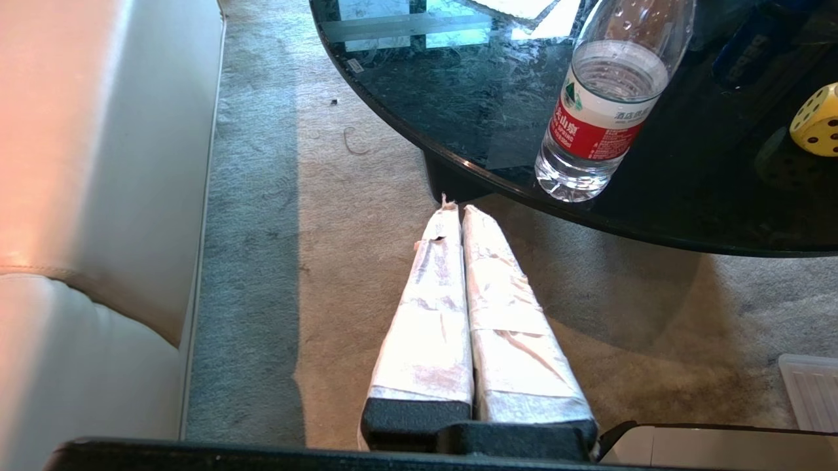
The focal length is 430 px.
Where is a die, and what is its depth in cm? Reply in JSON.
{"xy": [813, 128], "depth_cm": 39.3}
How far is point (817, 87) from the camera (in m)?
0.463
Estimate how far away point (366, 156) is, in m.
0.978
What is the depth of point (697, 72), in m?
0.475
